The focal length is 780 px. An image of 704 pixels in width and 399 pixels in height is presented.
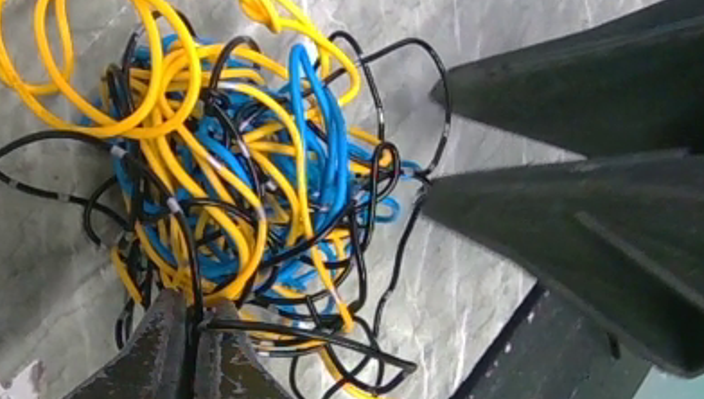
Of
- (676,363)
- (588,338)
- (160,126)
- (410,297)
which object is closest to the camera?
(160,126)

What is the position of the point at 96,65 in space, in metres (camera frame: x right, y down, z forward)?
(-0.057, -0.030, 0.167)

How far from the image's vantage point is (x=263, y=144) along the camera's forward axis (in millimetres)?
156

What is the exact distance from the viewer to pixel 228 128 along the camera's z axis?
0.152 meters

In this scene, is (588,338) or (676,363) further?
(588,338)

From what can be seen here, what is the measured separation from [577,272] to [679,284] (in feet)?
0.080

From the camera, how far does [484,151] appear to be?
30.3 cm

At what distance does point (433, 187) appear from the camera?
0.638 ft

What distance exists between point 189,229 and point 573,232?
0.303 feet

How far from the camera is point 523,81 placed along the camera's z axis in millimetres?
214

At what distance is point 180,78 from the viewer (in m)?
0.156

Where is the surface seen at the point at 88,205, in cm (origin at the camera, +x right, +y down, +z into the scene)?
(-6.0, 0.1, 16.9)

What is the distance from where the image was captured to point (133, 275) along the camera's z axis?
0.572ft

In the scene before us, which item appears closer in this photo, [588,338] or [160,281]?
[160,281]

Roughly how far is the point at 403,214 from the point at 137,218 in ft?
0.400

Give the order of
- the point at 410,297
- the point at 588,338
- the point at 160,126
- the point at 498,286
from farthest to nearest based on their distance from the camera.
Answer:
the point at 588,338
the point at 498,286
the point at 410,297
the point at 160,126

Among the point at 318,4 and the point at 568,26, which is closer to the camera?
the point at 318,4

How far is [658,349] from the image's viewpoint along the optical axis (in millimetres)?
202

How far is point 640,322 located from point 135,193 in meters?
0.128

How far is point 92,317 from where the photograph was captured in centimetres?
17.4

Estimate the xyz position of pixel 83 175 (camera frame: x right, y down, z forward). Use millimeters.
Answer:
(-60, -5, 167)

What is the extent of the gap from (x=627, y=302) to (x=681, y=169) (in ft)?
0.147

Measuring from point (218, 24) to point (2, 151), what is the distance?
0.066 m
